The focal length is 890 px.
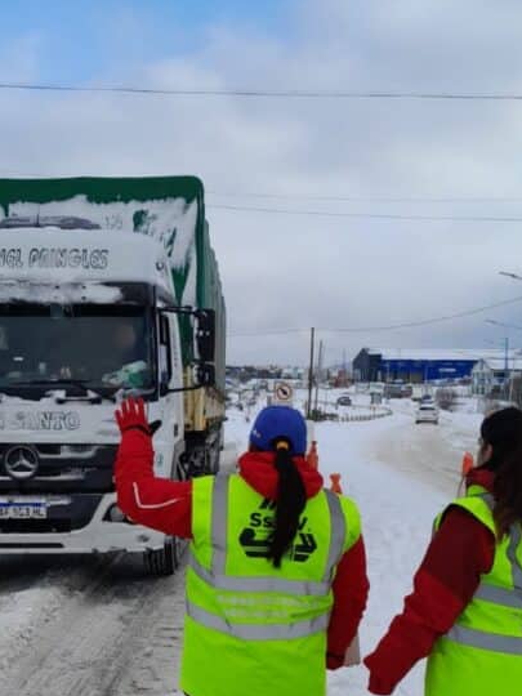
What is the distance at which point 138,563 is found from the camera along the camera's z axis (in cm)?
907

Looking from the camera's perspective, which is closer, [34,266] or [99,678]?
[99,678]

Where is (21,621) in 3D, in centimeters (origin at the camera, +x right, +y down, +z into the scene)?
(-176, 200, 627)

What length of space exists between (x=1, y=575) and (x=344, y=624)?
6.11 m

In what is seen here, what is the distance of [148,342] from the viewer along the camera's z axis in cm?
770

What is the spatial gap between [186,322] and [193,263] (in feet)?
4.94

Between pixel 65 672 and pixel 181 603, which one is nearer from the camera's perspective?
pixel 65 672

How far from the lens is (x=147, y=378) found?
7.57 m

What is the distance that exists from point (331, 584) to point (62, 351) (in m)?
5.07

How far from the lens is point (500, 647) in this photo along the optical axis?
258 centimetres

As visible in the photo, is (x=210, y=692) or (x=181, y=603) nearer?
(x=210, y=692)

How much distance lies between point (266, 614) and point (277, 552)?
21 cm

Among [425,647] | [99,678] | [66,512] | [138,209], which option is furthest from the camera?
[138,209]

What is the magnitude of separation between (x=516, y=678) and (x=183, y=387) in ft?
20.3

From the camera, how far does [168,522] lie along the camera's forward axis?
2888mm

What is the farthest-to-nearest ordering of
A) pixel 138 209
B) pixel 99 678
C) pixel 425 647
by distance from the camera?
1. pixel 138 209
2. pixel 99 678
3. pixel 425 647

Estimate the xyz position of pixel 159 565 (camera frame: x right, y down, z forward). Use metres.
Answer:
(-0.96, 2.06, 8.28)

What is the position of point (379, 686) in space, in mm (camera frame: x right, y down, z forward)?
(359, 1011, 2611)

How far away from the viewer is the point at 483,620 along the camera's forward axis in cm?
258

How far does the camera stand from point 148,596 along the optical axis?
299 inches

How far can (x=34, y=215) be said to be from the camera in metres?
10.3

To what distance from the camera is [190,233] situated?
10.8 meters

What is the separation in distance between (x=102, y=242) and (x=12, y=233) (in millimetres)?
801
